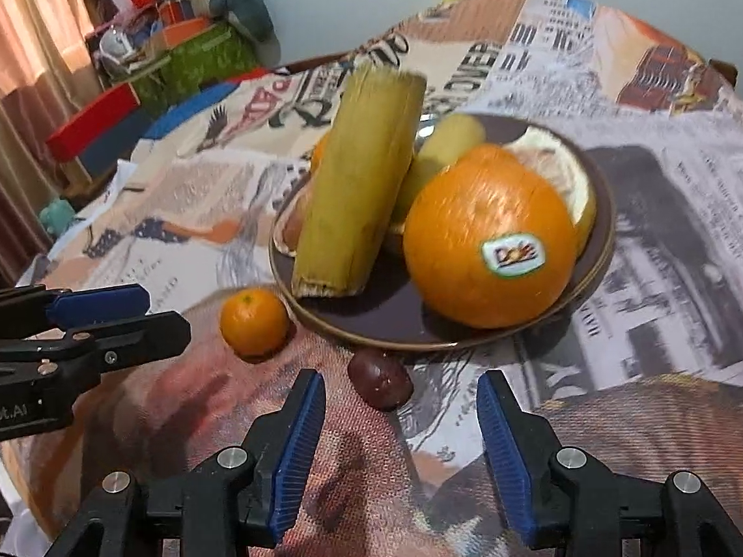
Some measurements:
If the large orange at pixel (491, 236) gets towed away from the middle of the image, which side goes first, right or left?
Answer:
right
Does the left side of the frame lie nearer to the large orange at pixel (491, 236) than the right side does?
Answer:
no
